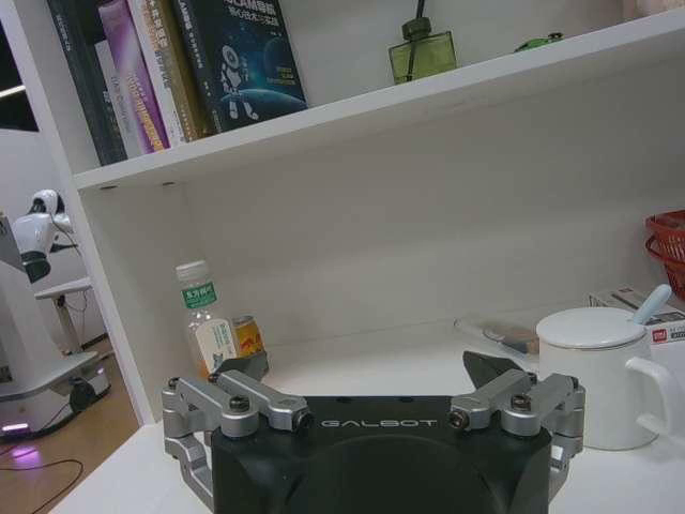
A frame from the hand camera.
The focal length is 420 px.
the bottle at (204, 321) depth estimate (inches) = 21.2
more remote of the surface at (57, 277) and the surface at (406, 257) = surface at (57, 277)
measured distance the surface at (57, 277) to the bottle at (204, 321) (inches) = 149.0
